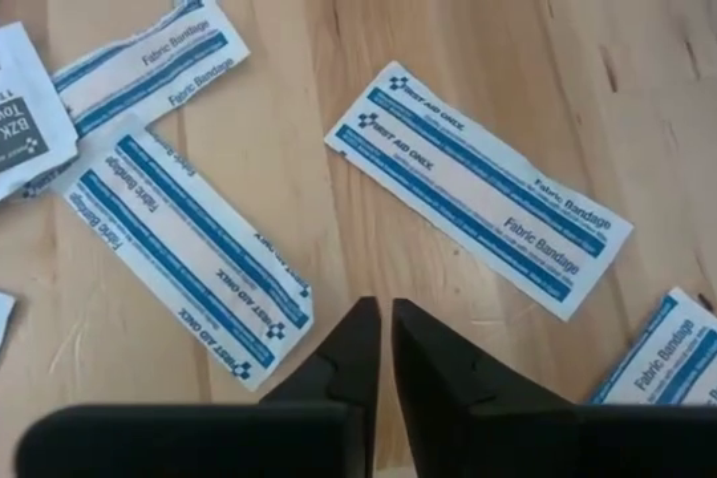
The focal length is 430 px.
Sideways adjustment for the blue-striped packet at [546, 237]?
Right 5.1 cm.
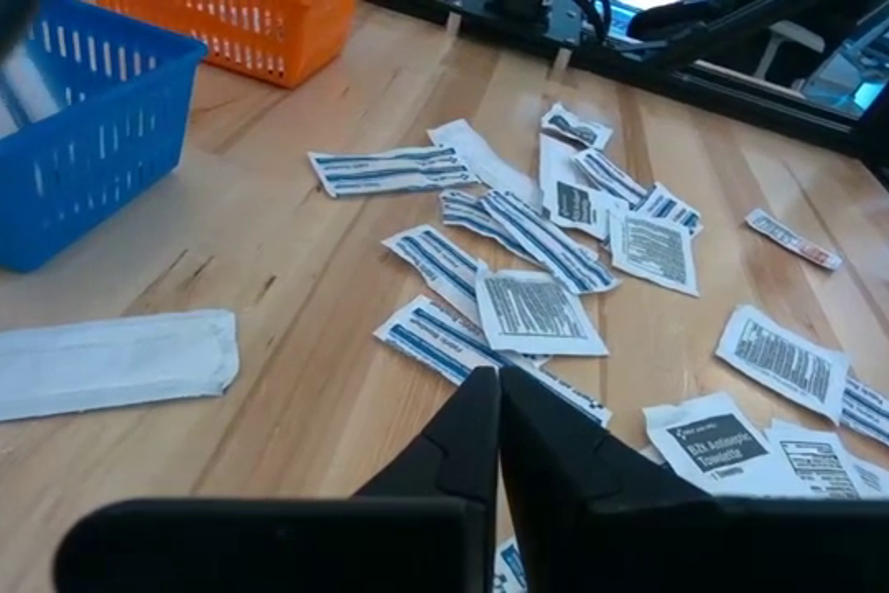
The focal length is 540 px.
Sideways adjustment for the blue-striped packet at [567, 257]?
Right 4.8 cm.
